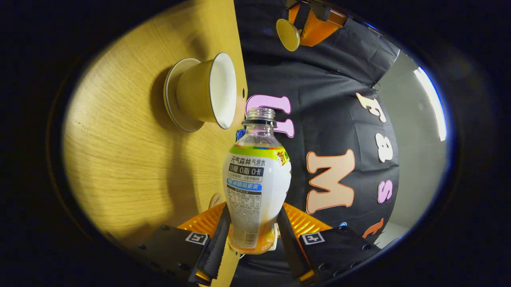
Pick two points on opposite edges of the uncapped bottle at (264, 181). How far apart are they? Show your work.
Actual size ~ 5.5 cm
Endpoints: (225, 181), (290, 181)
Size in pixels = 290 - 225 = 65 px
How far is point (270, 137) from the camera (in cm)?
11.0
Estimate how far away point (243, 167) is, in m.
0.093
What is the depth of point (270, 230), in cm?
11.5
